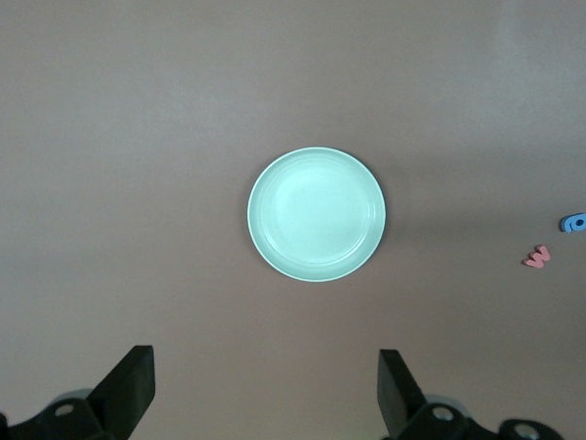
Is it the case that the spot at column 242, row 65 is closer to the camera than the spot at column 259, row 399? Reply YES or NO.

YES.

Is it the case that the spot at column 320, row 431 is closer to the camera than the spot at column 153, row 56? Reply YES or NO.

NO.

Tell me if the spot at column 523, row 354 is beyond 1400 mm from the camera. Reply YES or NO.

NO.

